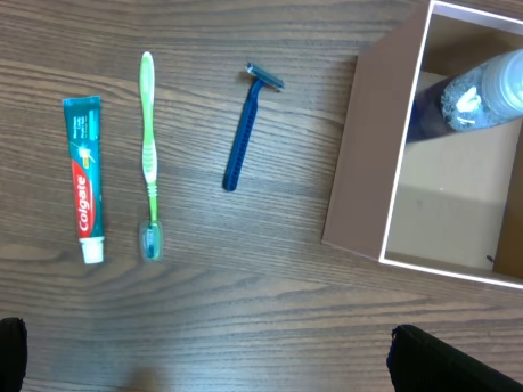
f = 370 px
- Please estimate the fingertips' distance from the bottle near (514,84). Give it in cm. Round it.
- The bottle near (514,84) is located 26 cm from the end effector's fingertips.
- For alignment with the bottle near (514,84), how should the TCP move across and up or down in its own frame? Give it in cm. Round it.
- The alignment correction needed for the bottle near (514,84) in the gripper frame is 19 cm right and 4 cm up.
